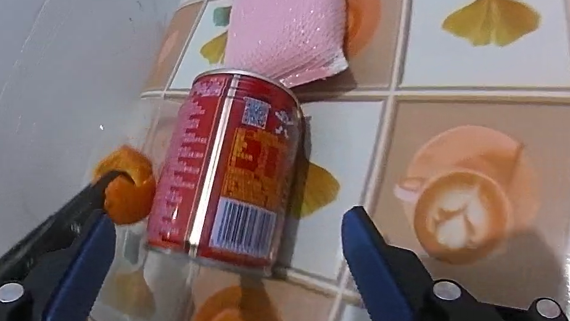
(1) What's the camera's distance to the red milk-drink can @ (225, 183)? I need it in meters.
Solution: around 0.16m
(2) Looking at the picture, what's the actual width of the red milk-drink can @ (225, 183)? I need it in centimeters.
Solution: around 6cm
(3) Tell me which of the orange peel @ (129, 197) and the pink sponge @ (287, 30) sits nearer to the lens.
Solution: the orange peel
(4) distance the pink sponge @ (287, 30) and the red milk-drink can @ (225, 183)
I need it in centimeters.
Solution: around 10cm
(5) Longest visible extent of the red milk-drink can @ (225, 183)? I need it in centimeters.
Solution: around 9cm
